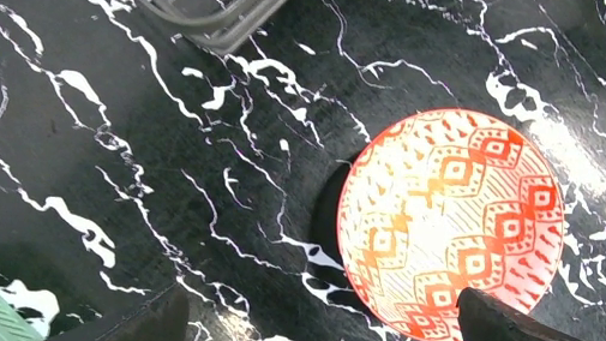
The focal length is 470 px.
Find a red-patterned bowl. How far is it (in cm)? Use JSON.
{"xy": [450, 202], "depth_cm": 27.9}
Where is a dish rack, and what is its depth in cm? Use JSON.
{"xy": [221, 30], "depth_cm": 27.5}
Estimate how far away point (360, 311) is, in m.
0.286
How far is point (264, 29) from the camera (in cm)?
27.9
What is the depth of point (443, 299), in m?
0.268
